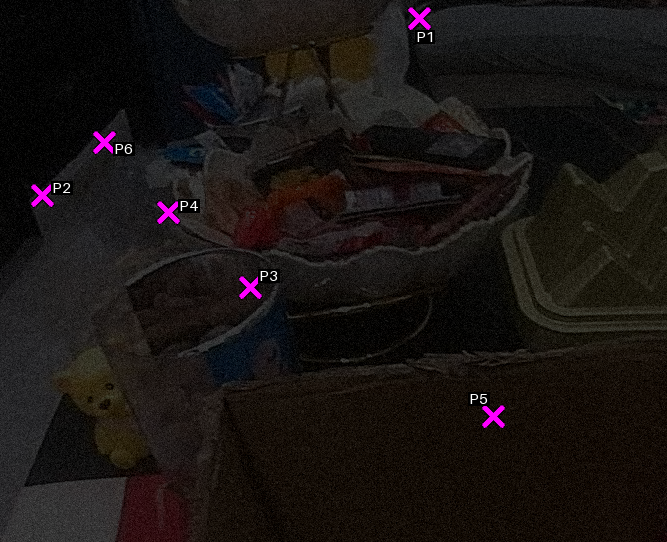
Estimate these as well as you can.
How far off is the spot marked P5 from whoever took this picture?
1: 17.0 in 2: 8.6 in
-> 2
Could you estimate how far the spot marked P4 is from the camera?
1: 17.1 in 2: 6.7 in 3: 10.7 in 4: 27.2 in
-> 1
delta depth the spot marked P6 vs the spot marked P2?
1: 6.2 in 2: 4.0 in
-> 2
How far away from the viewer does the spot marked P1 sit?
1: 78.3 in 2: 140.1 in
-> 1
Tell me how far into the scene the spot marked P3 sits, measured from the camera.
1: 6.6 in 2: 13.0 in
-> 2
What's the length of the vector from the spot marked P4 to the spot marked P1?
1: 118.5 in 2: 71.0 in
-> 2
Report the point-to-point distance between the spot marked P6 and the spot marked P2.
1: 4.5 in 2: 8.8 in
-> 1
